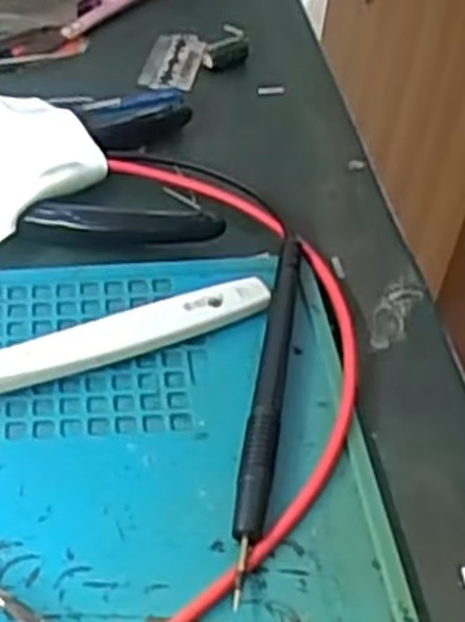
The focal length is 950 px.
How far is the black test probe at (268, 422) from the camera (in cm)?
27.7
